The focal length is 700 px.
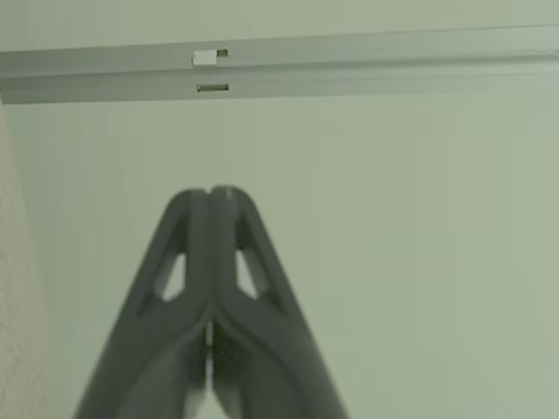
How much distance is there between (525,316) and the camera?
932 mm

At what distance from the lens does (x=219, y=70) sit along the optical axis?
73.2cm

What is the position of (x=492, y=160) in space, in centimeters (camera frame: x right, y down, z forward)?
(23.4, -5.6, 80.4)

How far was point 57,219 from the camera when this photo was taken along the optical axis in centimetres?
84.5

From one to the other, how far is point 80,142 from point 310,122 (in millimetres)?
264

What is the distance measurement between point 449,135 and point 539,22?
0.474ft

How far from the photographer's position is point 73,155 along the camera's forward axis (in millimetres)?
794

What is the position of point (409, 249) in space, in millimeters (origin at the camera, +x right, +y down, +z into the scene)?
(156, 45, 873)

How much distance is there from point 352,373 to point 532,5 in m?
0.532

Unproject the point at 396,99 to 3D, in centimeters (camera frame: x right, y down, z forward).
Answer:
(12.5, -12.0, 76.0)

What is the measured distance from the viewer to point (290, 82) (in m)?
0.736

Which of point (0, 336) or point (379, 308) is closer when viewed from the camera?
point (0, 336)

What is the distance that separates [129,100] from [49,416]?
0.375 metres

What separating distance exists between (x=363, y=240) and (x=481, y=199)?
141mm

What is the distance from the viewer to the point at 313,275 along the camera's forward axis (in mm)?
892

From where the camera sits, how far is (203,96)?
2.474ft

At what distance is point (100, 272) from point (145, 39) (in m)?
0.331

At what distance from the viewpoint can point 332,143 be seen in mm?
790

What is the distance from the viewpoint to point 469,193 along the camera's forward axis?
2.715ft
